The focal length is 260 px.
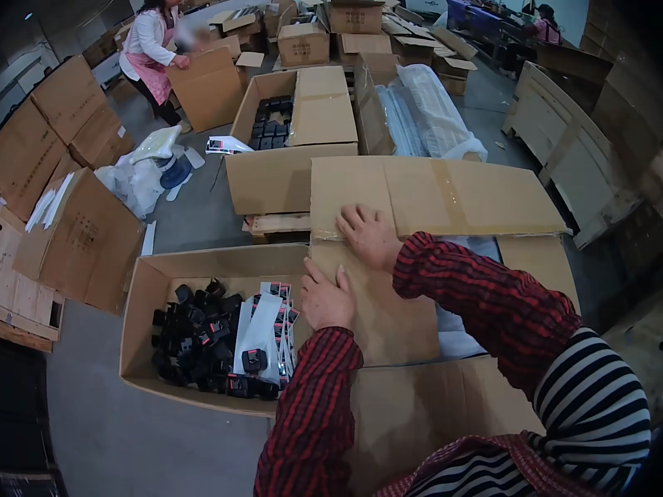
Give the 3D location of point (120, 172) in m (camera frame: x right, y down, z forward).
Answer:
(-1.197, -0.449, 1.035)

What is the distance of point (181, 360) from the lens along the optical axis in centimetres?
75.8

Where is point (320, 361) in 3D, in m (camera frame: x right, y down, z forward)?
(-0.014, 0.159, 0.334)

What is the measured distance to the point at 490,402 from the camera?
12.64 inches

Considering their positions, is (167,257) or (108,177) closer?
(167,257)

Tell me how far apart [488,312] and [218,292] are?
0.87 m

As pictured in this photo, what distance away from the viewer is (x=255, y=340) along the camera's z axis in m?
0.80

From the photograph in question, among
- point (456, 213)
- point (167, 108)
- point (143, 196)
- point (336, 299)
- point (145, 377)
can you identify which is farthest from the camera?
point (167, 108)

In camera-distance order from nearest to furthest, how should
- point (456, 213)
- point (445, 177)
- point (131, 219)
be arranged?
point (456, 213) < point (445, 177) < point (131, 219)

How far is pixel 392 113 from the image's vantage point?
110.8cm

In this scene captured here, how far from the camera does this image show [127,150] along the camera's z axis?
1.40m

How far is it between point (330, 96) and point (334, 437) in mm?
1094

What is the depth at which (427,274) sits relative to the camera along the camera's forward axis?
331 mm

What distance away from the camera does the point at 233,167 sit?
32.23 inches

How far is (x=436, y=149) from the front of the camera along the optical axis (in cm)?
85.0

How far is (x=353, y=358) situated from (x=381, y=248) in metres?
0.18

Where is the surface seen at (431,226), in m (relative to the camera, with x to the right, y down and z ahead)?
(0.206, -0.045, 0.493)

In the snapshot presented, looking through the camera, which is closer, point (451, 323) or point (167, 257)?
point (451, 323)

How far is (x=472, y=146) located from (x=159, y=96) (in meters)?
1.75

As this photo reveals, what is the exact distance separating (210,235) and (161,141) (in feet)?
1.93

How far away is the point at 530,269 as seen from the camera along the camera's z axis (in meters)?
0.46

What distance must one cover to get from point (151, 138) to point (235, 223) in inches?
27.50

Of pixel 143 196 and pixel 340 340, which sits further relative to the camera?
pixel 143 196
